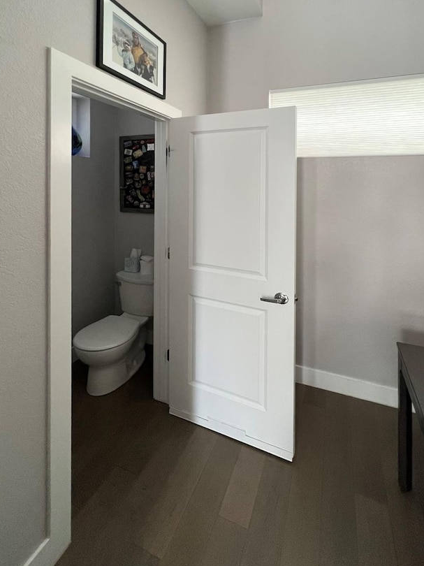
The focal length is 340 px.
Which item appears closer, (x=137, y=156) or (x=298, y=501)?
(x=298, y=501)

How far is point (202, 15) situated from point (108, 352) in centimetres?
238

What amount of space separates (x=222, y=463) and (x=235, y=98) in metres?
2.36

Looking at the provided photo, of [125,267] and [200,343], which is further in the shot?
[125,267]

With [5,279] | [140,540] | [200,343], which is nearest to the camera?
[5,279]

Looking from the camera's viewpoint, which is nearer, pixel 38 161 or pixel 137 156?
pixel 38 161

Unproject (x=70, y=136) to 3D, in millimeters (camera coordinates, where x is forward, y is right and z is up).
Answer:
(1267, -529, 547)

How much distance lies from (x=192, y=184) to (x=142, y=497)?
1629 millimetres

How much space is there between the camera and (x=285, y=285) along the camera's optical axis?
174 cm

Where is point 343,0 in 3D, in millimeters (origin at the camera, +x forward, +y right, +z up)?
(2096, 816, 1755)

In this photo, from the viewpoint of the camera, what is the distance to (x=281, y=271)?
5.72 ft

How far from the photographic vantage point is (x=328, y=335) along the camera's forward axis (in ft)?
8.10

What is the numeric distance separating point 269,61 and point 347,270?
153 centimetres

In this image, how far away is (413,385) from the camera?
144 centimetres

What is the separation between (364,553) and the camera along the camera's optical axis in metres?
1.33

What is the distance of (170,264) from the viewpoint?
2139mm

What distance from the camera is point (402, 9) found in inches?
78.0

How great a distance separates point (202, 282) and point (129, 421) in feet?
3.27

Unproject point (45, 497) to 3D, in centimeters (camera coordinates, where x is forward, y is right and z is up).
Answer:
(127, -62, -80)

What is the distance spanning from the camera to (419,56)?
1.98 meters

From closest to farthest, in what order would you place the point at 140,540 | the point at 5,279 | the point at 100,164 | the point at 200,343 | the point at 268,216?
1. the point at 5,279
2. the point at 140,540
3. the point at 268,216
4. the point at 200,343
5. the point at 100,164

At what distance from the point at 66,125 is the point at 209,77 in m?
1.64

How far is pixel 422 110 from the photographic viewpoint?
206 cm
